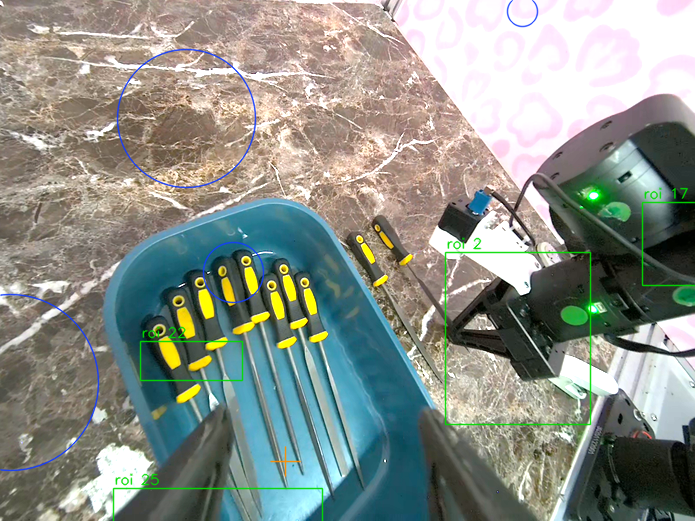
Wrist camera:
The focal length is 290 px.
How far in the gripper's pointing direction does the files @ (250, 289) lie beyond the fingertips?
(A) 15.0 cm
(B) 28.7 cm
A
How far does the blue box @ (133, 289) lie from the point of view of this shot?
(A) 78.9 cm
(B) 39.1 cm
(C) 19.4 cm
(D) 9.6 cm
C
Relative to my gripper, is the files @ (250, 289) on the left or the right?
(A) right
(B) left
B
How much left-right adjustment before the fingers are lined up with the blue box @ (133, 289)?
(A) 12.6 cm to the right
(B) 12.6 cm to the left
B
